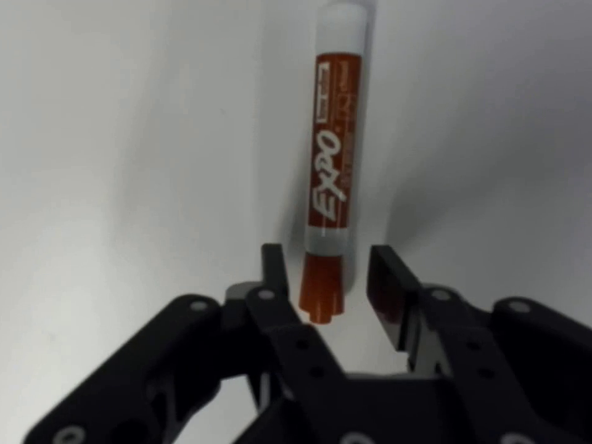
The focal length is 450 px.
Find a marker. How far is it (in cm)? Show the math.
Pixel: (341, 28)
Edge pixels: (312, 161), (352, 164)
Size in the image = √((352 - 312)² + (164 - 161)²) = 40 px
True size ≈ 1.6 cm
Depth = focal length × true size / size in the image = 450 × 1.6 / 40 = 18.0 cm
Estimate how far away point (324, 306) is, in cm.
18.8
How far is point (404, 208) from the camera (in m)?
0.193
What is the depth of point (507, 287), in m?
0.195
